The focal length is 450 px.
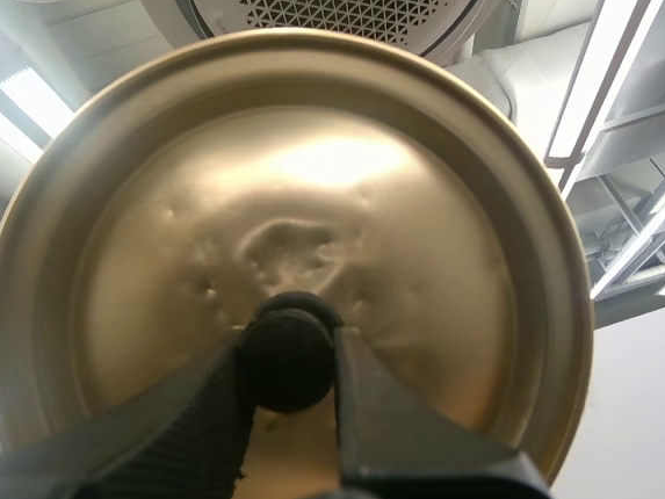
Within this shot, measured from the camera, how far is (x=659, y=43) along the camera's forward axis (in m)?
2.188

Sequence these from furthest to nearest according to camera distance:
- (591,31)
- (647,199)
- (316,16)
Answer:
(647,199) > (591,31) > (316,16)

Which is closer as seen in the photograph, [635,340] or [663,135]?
[635,340]

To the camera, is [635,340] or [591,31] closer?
[635,340]

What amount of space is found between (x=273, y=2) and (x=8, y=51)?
0.752 meters

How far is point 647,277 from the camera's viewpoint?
223.78 inches

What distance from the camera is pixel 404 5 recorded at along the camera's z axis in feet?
4.108

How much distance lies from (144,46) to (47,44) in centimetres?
44.1

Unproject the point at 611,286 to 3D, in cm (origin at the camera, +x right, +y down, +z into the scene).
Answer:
(357.9, 47.1, 569.0)

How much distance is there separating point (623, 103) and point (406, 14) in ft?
5.808

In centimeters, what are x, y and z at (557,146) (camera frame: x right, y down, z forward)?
(116.4, -53.1, 228.1)

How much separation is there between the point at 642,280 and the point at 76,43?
21.242 feet

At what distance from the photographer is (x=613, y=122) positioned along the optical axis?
2.498m

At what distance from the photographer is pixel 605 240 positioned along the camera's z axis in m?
5.159

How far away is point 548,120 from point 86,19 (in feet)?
7.759

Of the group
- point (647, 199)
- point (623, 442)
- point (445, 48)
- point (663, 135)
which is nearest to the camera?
point (623, 442)

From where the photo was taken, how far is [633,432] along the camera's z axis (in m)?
0.413

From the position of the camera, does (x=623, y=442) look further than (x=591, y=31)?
No

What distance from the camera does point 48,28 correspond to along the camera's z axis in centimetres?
216.7

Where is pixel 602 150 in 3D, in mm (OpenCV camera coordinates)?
(1677, -616, 2723)

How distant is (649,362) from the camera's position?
42.8 cm

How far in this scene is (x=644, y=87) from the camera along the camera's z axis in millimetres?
2311

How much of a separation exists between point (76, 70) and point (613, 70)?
260.8 cm
